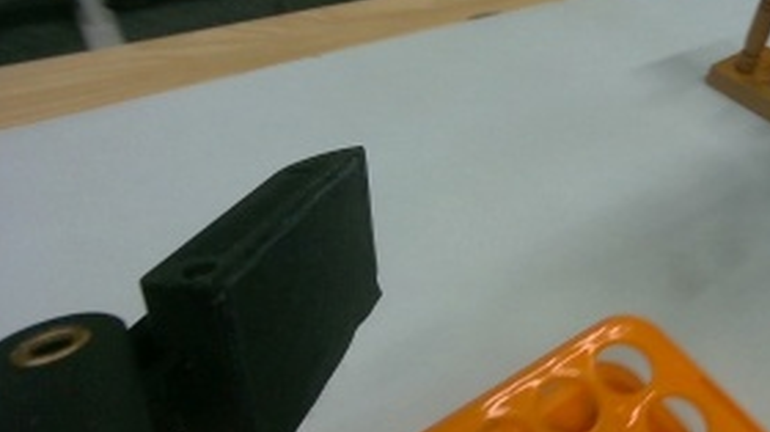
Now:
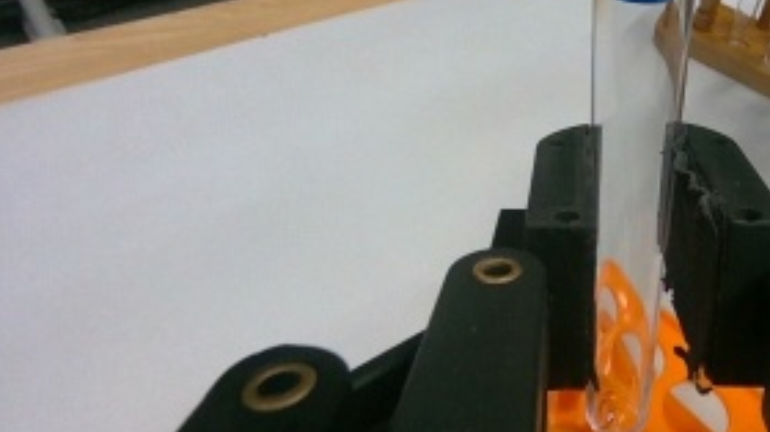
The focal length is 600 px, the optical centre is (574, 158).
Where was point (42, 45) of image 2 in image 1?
[105, 52]
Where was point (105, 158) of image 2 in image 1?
[164, 174]
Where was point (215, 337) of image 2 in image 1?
hidden
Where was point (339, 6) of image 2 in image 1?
[387, 27]
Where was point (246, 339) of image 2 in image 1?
hidden
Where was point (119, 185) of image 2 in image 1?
[176, 202]
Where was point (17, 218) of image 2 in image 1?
[82, 231]
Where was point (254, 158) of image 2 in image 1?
hidden
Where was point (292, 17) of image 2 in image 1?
[342, 36]
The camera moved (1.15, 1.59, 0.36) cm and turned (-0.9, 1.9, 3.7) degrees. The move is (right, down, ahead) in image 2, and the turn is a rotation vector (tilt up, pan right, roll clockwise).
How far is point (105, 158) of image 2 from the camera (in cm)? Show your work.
Same point in image 1: (164, 174)
Lens distortion: small
Corrected for the turn = (164, 174) rotated by (0.9, -1.9, -3.7) degrees = (136, 193)
Parallax in y = 193 - 158 = 35 px
Pixels from centre = 193 - 158 = 35 px
Depth = (focal length * move down - pixels from centre * move ahead) / parallax = (600 * 1.59 - 35 * 0.36) / 35 = (954 - 12.6) / 35 = 941.4 / 35 = 26.9 cm
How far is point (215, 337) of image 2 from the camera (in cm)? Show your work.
Same point in image 1: hidden, so can't triangulate
Depth by eye: about 21.1 cm
